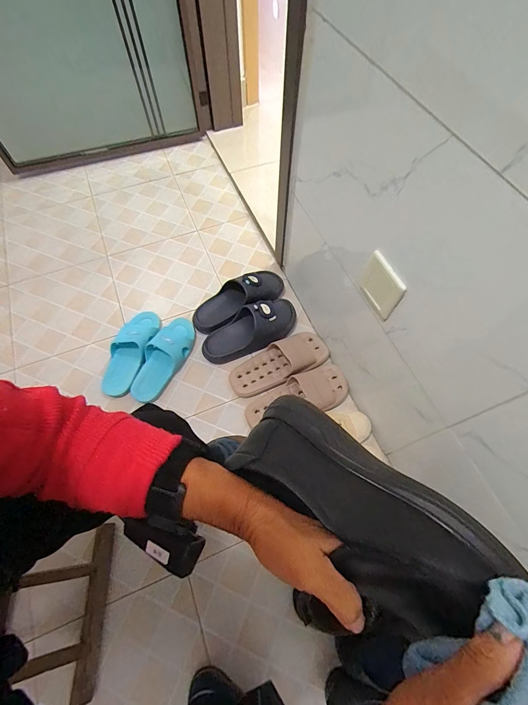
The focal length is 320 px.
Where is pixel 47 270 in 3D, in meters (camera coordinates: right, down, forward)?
(-0.727, -0.276, 1.068)

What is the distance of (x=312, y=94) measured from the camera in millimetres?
578

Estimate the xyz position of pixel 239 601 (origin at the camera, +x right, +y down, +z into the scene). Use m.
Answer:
(-0.050, 0.500, 0.641)

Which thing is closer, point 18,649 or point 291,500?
point 291,500

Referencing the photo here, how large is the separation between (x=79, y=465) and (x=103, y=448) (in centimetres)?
2.2

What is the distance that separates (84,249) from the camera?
3.604ft

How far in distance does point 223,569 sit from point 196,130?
1.480 m

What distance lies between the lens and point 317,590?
19.5cm

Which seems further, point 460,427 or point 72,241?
point 72,241

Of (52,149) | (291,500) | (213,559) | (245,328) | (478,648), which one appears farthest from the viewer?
(52,149)

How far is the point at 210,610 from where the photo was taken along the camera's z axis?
2.098ft

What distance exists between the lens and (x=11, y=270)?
42.21 inches

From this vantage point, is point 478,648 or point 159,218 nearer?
point 478,648

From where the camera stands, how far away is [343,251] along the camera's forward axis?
3.113ft

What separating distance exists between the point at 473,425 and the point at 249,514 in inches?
14.29

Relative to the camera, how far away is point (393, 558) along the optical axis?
21.0 cm

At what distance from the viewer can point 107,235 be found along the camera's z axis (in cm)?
111.8

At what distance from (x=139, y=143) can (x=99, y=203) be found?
0.313 meters

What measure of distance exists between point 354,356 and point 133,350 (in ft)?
1.945

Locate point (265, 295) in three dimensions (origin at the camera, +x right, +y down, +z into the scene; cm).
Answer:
(0.5, -16.3, 90.5)

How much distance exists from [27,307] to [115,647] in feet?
2.982

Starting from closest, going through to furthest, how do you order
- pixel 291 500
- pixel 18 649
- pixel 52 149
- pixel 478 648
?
pixel 478 648
pixel 291 500
pixel 18 649
pixel 52 149

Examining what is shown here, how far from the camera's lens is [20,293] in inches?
39.41
